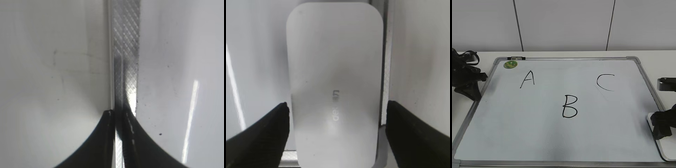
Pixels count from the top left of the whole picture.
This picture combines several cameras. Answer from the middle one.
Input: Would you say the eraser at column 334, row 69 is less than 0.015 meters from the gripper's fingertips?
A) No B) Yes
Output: A
